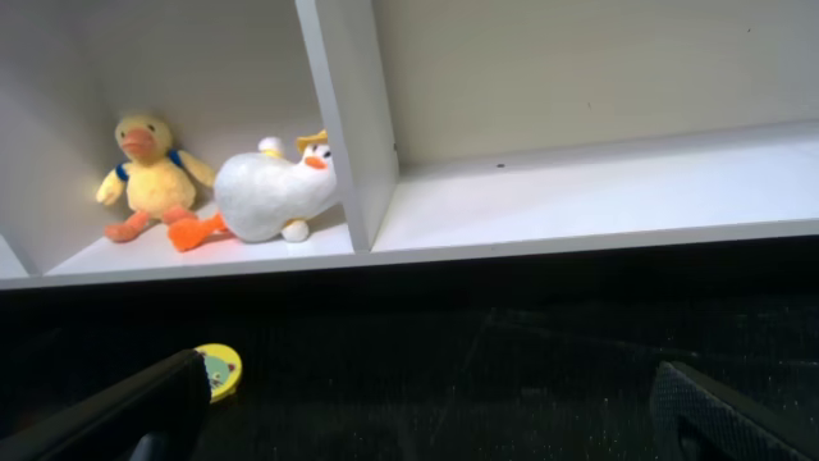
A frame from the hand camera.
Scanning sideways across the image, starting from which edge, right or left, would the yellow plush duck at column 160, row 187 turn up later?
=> right
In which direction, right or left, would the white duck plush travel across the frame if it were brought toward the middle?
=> right
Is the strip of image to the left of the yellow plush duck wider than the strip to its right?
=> no
